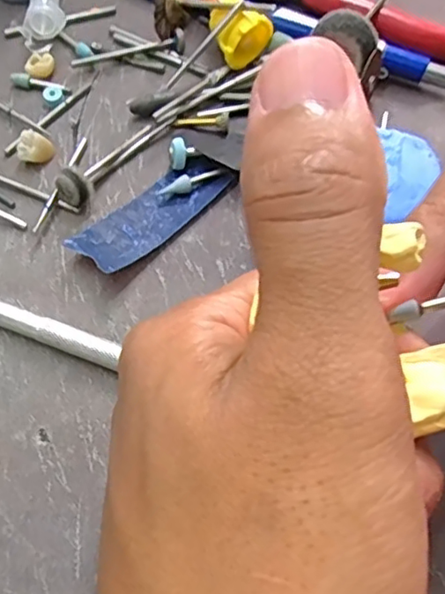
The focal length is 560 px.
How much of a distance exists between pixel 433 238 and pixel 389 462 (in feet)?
0.217

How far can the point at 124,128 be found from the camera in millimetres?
217

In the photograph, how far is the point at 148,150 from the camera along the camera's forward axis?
0.212 m

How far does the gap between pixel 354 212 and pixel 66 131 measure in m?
0.155

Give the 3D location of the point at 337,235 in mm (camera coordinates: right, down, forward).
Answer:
(15, -8, 84)

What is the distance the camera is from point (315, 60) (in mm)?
99

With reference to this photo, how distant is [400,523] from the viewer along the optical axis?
0.245ft

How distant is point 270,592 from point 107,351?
109 mm

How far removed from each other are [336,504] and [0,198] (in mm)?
167

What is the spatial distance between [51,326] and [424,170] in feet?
0.408

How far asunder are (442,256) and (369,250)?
5.0 cm

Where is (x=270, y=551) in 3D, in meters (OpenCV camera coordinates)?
(0.006, 0.034, 0.071)

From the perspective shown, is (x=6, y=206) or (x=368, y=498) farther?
(x=6, y=206)

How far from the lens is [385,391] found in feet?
0.260

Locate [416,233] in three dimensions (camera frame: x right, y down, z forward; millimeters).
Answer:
(34, -10, 111)

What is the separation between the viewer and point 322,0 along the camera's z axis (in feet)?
0.803

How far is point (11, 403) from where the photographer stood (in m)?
0.163

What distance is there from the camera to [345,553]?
70mm

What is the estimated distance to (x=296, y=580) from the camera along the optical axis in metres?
0.069
